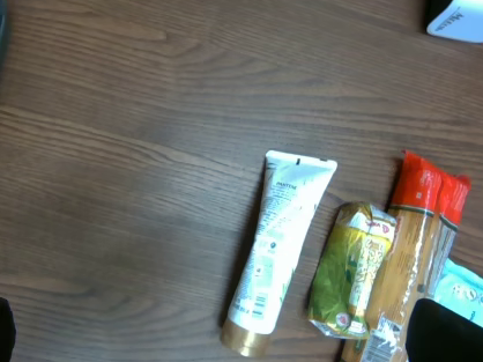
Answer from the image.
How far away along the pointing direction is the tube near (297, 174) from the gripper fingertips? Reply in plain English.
The along-axis distance from the fingertips to the tube near (297, 174) works out to 28.2 centimetres.
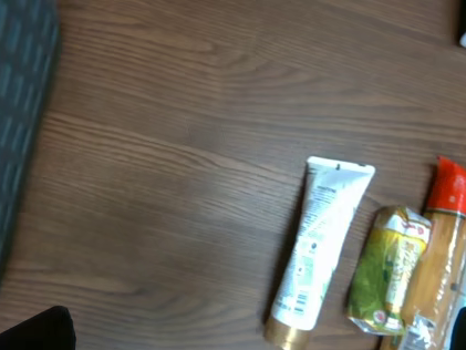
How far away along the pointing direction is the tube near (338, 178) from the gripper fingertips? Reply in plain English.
The along-axis distance from the fingertips to the tube near (338, 178) works out to 28.8 centimetres.
